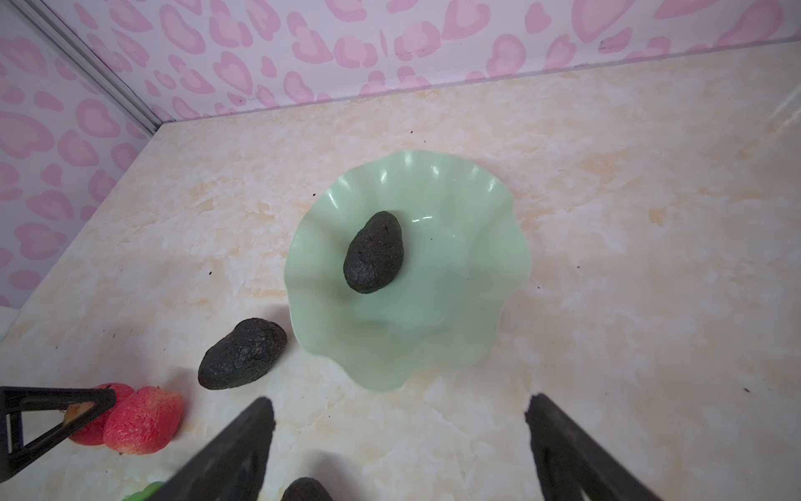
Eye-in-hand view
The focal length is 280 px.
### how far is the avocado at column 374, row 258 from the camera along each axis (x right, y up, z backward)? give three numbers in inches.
(-0.9, -0.3, -10.8)

